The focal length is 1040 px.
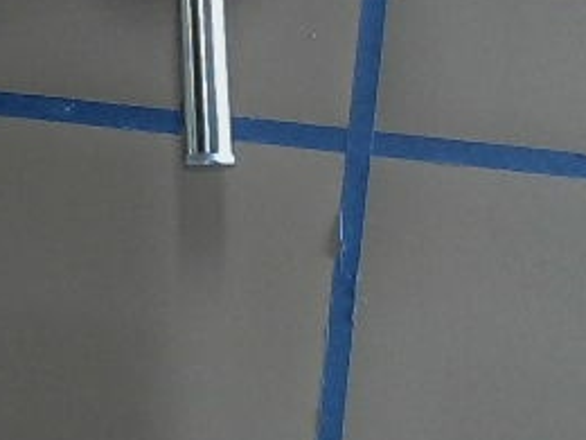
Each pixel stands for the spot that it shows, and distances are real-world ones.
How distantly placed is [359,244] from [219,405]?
8.4cm

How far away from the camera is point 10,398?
41.6 cm

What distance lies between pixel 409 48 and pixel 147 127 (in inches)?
4.34

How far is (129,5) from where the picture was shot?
0.415 metres

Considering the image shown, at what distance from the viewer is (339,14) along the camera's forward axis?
42.0 centimetres

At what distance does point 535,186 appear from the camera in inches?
16.75

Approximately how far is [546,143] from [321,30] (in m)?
0.100

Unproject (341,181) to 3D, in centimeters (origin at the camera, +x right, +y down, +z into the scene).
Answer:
(1.9, -1.6, 42.1)

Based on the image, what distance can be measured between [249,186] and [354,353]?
0.078 m

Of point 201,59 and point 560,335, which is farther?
point 560,335

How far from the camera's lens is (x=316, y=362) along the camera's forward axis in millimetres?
422

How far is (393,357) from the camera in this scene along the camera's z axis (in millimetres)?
424

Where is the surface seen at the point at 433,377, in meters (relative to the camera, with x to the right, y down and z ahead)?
(0.054, 0.061, 0.425)

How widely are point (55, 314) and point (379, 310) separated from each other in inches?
5.08

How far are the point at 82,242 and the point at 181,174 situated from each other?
1.90 inches

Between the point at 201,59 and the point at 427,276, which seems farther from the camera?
the point at 427,276

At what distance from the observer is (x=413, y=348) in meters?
0.424

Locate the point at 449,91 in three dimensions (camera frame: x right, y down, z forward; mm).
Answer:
(63, -52, 423)

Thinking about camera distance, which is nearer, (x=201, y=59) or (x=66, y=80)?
(x=201, y=59)

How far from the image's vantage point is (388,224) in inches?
16.64

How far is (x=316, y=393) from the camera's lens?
1.386 feet
